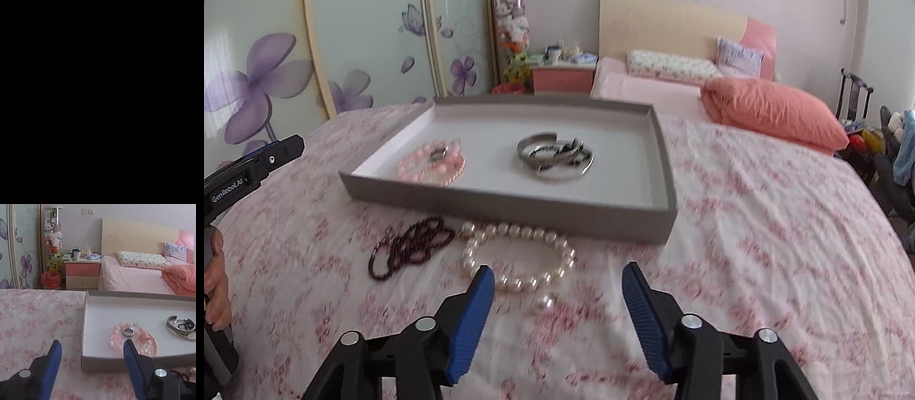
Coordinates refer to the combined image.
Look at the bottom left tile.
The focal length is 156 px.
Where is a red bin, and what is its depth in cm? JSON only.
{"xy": [51, 280], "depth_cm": 188.0}
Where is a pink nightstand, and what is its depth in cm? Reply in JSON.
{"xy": [82, 275], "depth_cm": 196.6}
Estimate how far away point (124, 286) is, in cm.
127.4
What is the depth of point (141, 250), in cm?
207.2
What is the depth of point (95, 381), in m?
0.195
